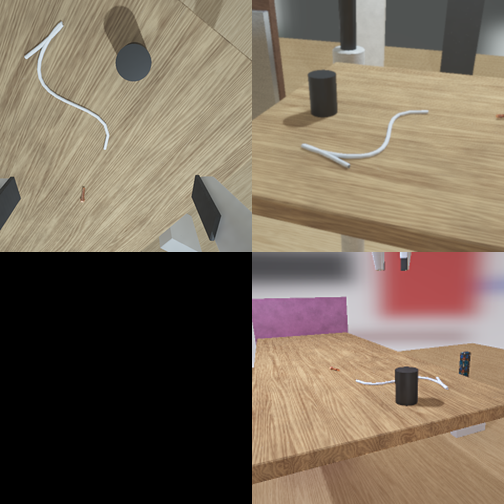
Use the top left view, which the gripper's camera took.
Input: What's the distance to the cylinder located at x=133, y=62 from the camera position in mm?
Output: 247 mm
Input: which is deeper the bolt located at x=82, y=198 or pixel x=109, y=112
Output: The bolt located at x=82, y=198
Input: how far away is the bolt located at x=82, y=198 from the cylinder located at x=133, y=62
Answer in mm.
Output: 332 mm
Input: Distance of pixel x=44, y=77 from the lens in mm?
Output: 332 mm
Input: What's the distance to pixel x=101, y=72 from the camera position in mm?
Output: 323 mm
